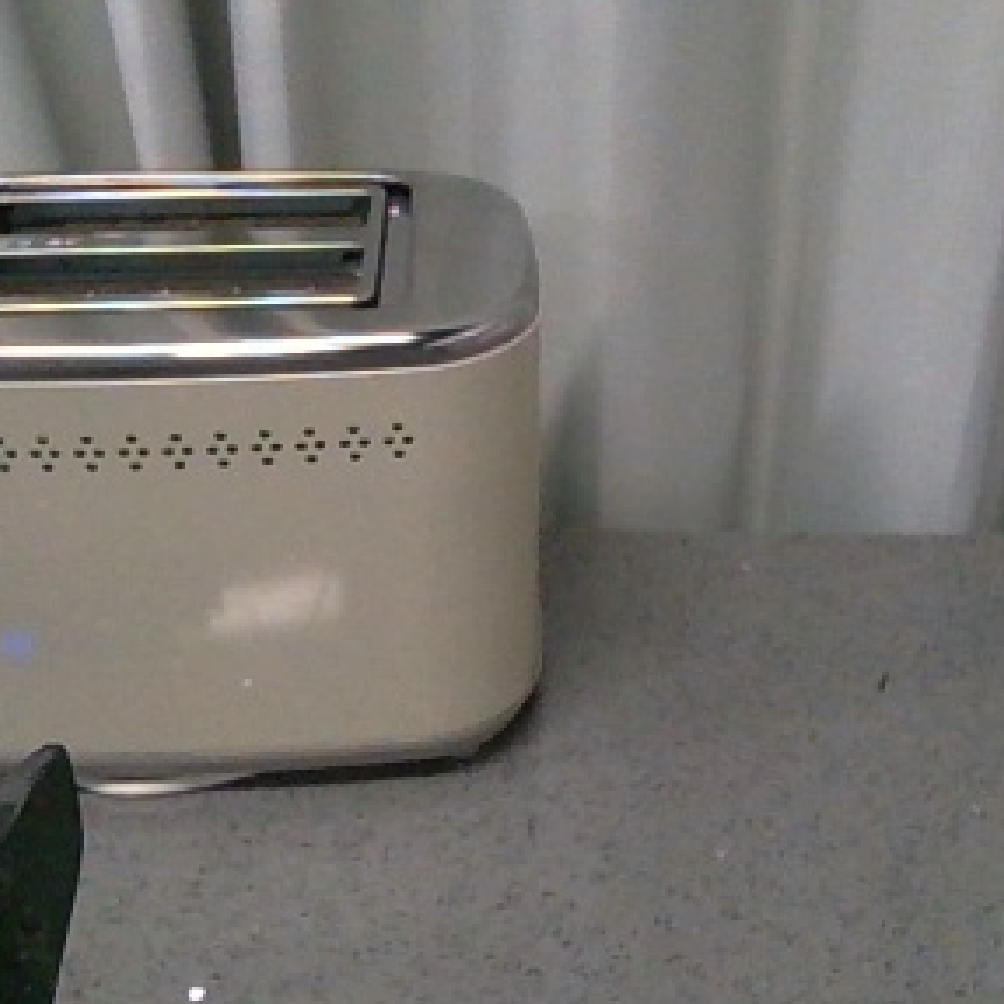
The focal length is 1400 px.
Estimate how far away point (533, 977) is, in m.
0.429
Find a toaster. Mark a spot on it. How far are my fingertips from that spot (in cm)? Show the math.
Where the fingertips would meet: at (619, 784), depth ~ 10.0 cm
Toaster: at (162, 456), depth ~ 42.0 cm
Ahead = object depth - fingertip depth = 42.0 - 10.0 = 32.0 cm
Right of the fingertips ~ -11.3 cm
Down from the fingertips ~ -2.7 cm
Distance = sqrt(ahead**2 + right**2 + down**2) = sqrt(32.0**2 + (-11.3)**2 + (-2.7)**2) = 34.0 cm
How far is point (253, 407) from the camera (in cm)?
41.4
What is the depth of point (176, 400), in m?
0.411
